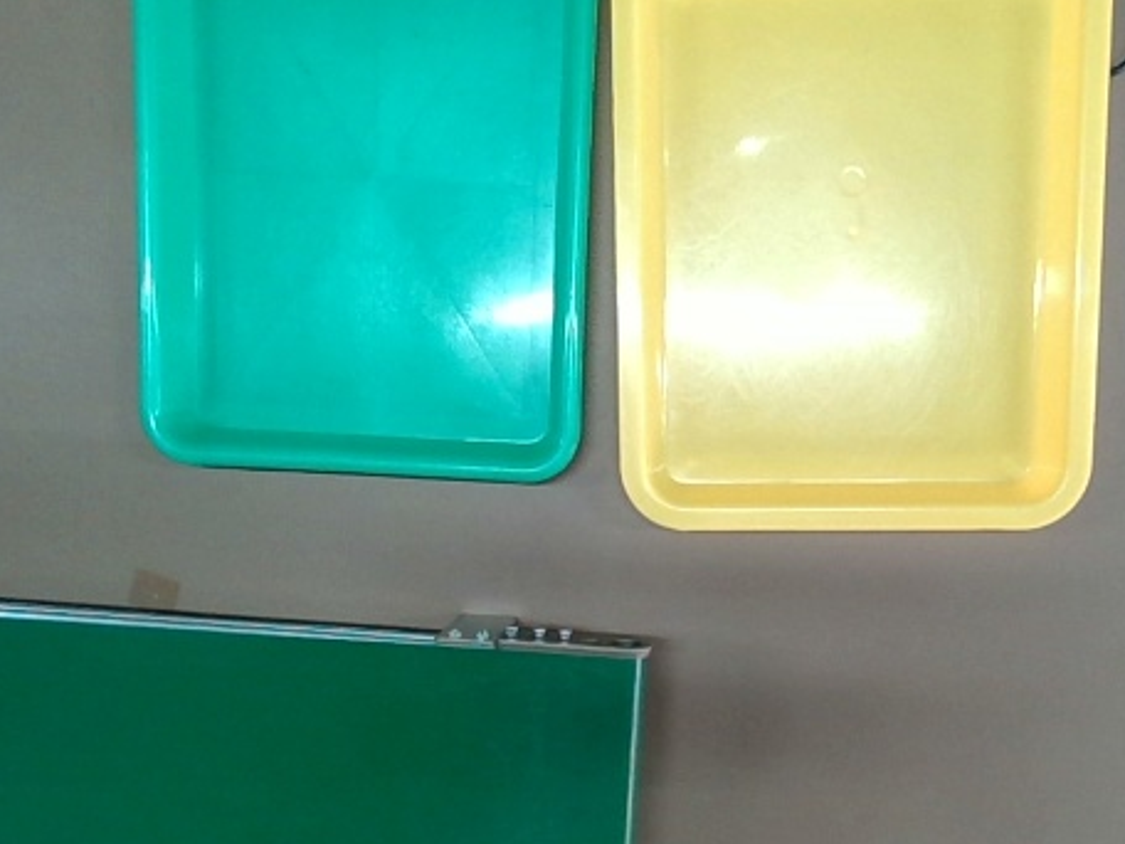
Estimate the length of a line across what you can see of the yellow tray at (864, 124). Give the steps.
True size ≈ 26.1 cm
Edges: (620, 234), (1099, 234)
Size in the image = 1099 − 620 = 479 px
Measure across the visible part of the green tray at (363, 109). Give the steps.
True size ≈ 25.2 cm
Edges: (139, 209), (585, 209)
Size in the image = 585 − 139 = 446 px
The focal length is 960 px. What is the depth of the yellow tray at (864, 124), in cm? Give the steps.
Distance = focal length × true size / size in the image = 960 × 26.1 / 479 = 52.3 cm
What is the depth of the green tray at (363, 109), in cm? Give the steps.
Distance = focal length × true size / size in the image = 960 × 25.2 / 446 = 54.2 cm
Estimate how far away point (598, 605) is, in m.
0.575
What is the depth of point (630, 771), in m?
0.523
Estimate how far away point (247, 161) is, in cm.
54.9
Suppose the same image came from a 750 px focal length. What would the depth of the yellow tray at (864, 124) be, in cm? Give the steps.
Distance = focal length × true size / size in the image = 750 × 26.1 / 479 = 40.9 cm
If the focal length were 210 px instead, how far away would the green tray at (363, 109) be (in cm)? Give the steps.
Distance = focal length × true size / size in the image = 210 × 25.2 / 446 = 11.9 cm
